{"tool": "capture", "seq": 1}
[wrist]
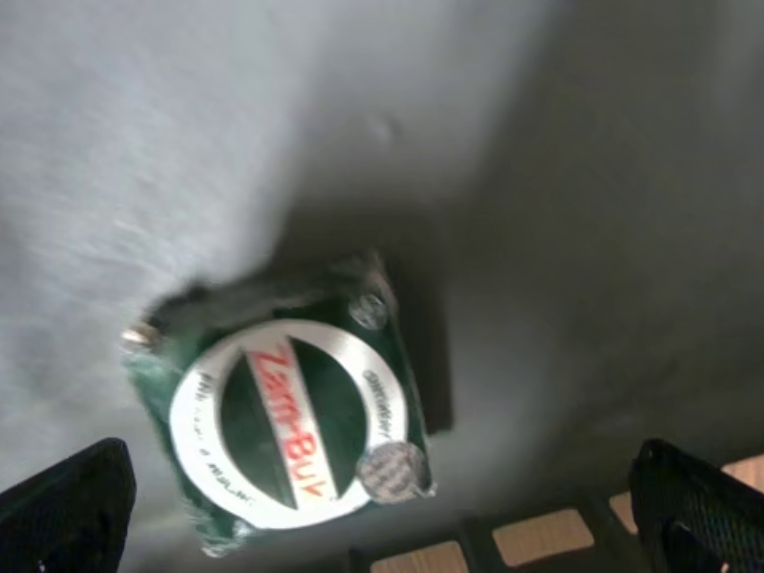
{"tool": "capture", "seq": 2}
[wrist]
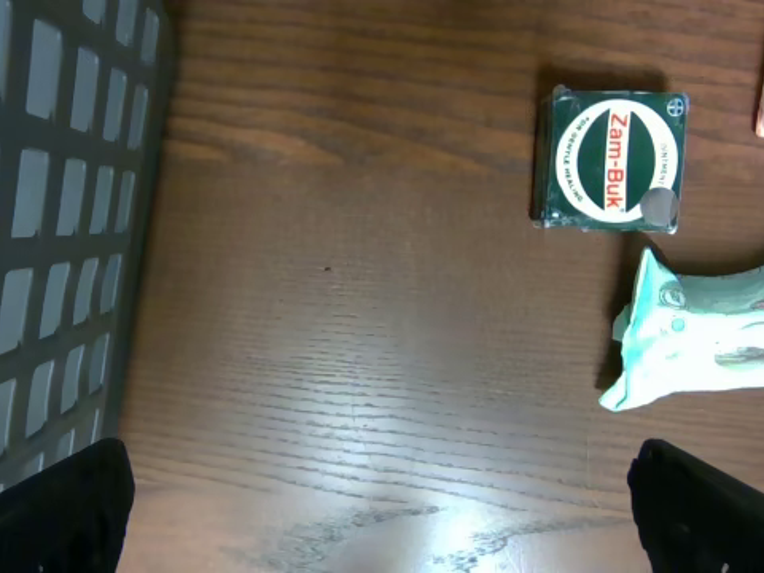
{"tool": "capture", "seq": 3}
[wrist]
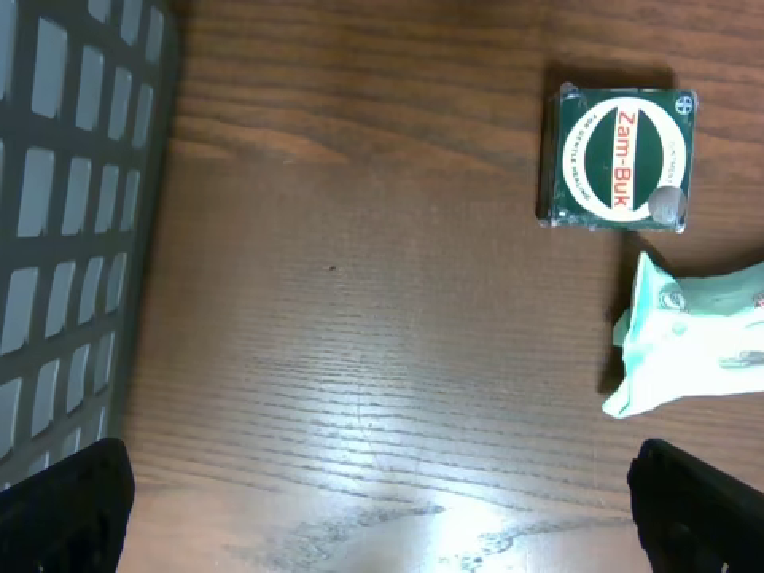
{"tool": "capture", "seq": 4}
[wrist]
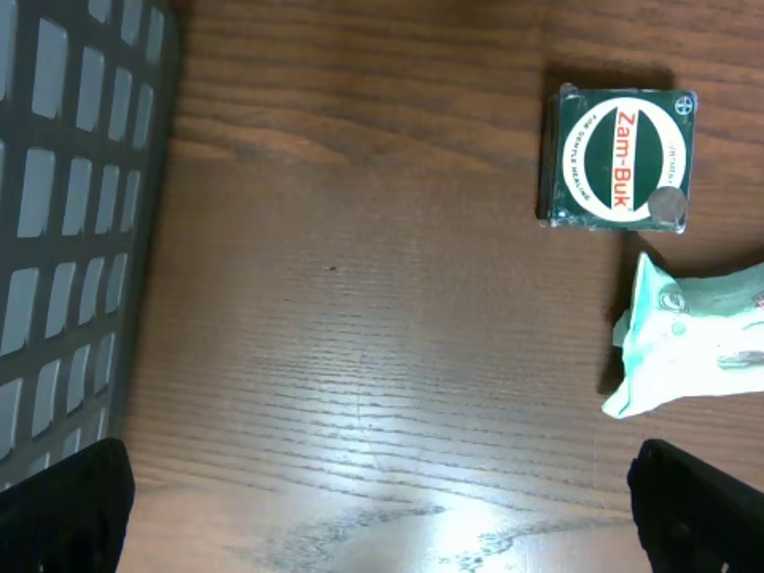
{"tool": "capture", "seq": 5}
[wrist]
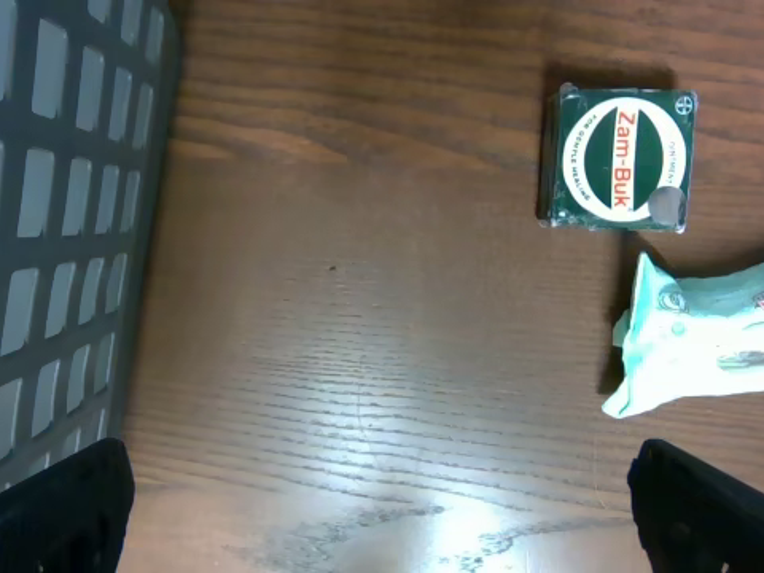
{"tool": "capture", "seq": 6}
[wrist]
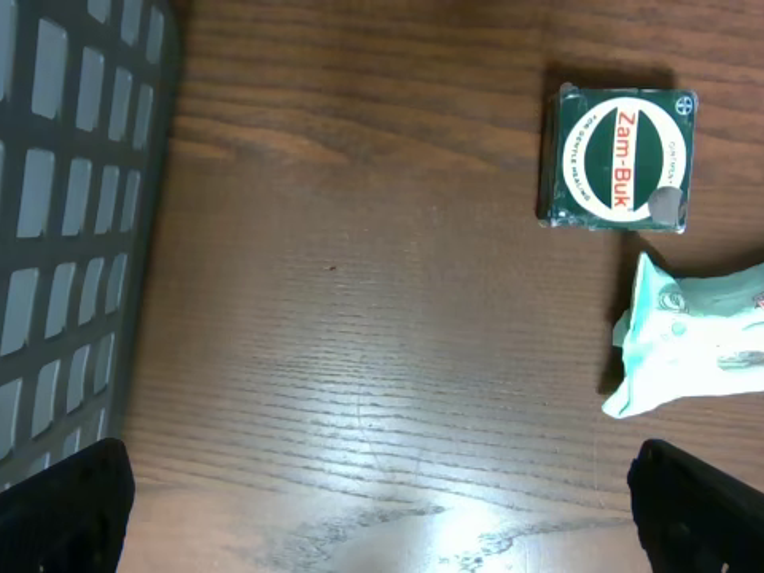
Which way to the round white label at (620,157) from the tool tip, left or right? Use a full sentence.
The round white label at (620,157) is positioned to the gripper's right.
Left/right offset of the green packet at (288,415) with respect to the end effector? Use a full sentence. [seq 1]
With respect to the gripper tips, the lateral displacement of the green packet at (288,415) is 20 millimeters to the left.
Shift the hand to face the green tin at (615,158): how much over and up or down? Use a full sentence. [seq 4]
The end effector points straight at the green tin at (615,158) after shifting 108 millimeters to the right and 22 millimeters up.
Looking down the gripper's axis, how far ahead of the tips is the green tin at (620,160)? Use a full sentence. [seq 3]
Along the tool axis, the green tin at (620,160) sits beyond the tool tip by 163 millimeters.
